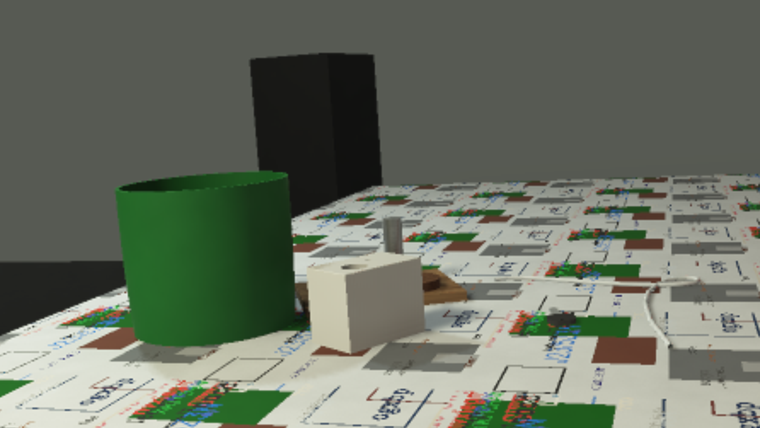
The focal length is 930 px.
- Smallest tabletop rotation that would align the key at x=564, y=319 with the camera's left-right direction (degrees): 90
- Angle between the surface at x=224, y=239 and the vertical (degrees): 1
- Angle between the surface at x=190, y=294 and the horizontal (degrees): 88
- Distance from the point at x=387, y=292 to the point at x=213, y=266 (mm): 138
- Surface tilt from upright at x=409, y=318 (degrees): 0
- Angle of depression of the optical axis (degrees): 8
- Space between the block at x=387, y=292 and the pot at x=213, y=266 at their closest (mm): 48
